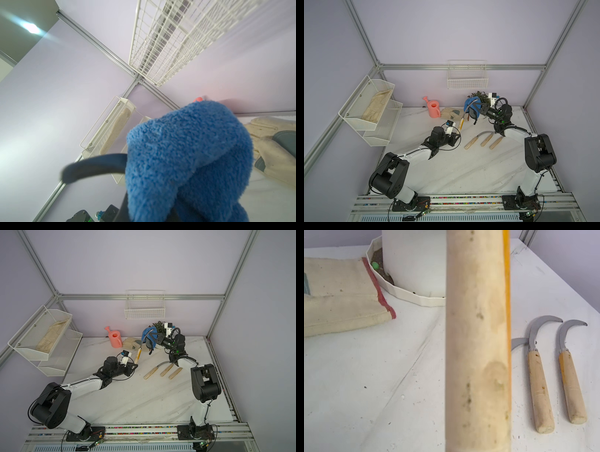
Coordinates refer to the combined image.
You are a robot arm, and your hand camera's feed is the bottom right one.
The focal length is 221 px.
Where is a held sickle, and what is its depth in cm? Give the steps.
Location: (478, 352)
Opposite edges: (445, 377), (511, 377)
Apparent size = 511 - 445 = 66 px
Actual size ≈ 2.1 cm
Depth = focal length × actual size / apparent size = 221 × 2.1 / 66 = 7.0 cm
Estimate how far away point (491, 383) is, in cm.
6.7
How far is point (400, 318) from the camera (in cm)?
32.0
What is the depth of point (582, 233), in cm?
59.8
